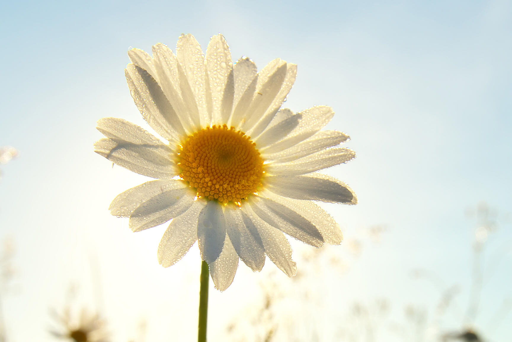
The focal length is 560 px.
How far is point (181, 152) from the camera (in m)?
0.099
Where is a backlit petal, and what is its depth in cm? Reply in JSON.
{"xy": [311, 187], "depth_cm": 9.8}
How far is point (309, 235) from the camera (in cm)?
9.3
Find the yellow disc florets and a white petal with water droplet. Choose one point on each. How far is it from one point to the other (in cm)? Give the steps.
Yellow disc florets: at (220, 164), depth: about 10.1 cm
White petal with water droplet: at (194, 74), depth: about 9.5 cm
Offset in the image plane: about 1.6 cm
Depth offset = 10.1 - 9.5 = 0.6 cm
Distance = sqrt(offset in the image plane^2 + depth offset^2) = sqrt(1.6^2 + 0.6^2) = 1.7 cm
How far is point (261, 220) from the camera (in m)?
0.098
